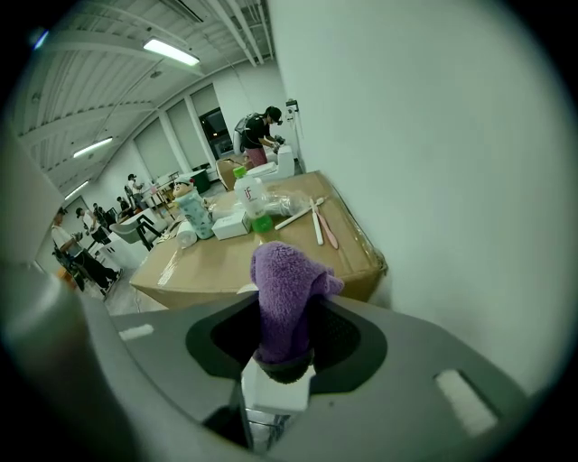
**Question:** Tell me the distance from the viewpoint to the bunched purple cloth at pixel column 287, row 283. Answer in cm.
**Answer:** 7.4

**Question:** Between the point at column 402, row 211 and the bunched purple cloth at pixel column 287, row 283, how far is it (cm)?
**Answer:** 18.9

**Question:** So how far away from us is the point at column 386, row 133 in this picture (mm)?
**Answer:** 146

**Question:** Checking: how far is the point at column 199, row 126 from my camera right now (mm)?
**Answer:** 2795

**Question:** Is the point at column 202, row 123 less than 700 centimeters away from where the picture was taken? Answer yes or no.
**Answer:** yes

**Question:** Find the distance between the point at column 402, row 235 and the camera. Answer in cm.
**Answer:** 16.7

